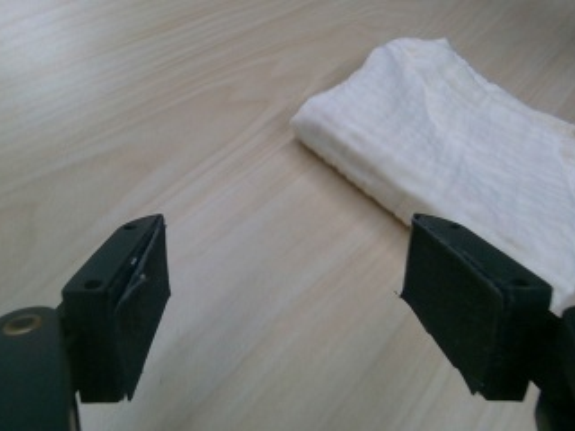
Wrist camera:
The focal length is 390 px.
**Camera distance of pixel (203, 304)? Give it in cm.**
15.9 cm

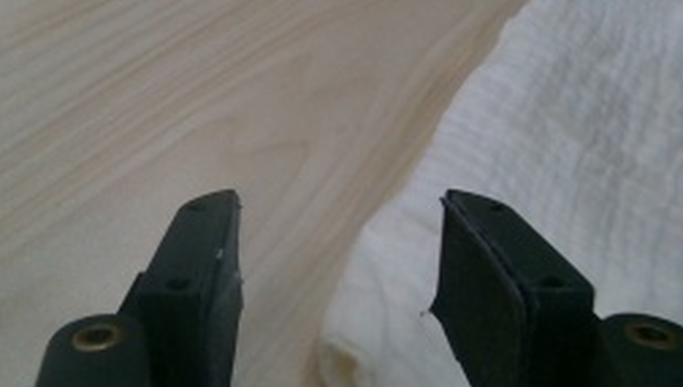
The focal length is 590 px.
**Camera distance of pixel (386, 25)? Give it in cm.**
22.6 cm

